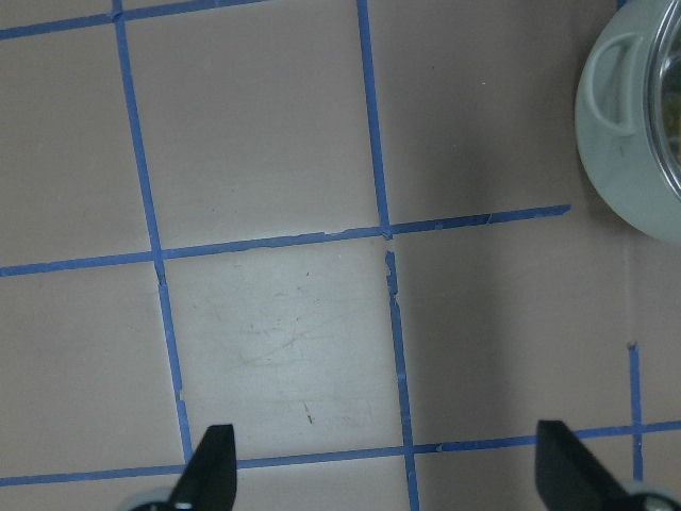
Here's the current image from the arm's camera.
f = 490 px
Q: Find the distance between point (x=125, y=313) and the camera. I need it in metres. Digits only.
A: 0.517
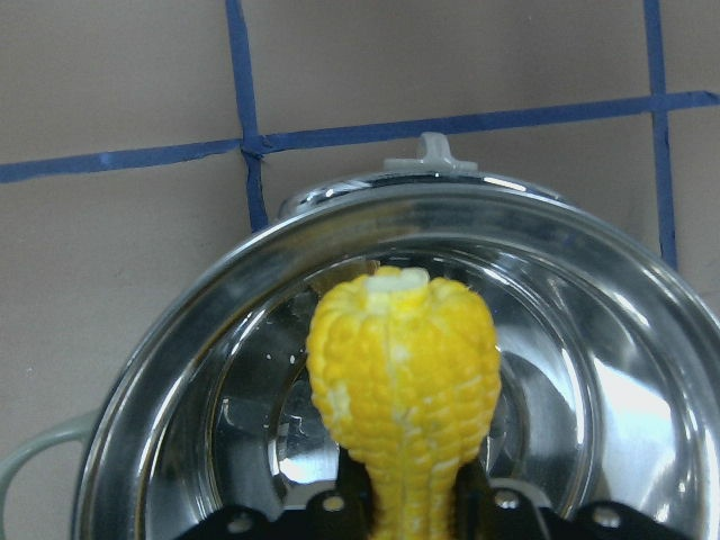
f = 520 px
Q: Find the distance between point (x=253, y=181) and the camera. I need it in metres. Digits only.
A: 0.277
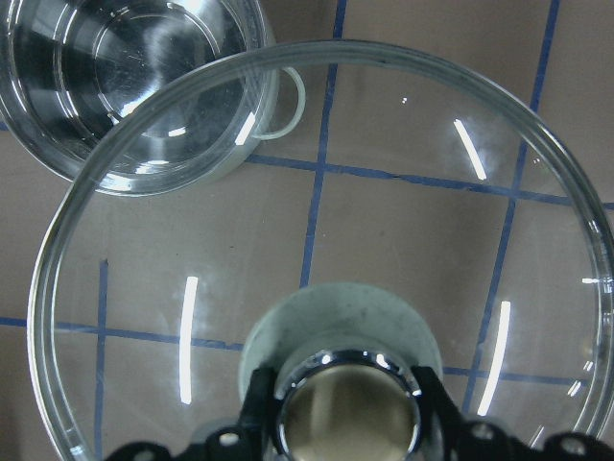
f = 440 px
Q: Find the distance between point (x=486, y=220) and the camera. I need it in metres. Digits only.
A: 0.538
